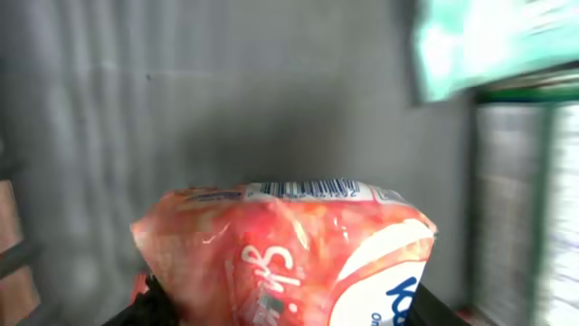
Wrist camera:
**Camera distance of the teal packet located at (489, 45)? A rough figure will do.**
Close to 0.08 m.

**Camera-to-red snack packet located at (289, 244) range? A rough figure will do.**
Roughly 0.06 m.

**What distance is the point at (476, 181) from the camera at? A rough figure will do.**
Maybe 0.11 m.

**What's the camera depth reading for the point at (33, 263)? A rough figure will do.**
Somewhere near 0.12 m.

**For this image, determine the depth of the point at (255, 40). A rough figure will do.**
Close to 0.10 m.

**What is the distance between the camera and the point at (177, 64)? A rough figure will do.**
It's about 0.10 m away.

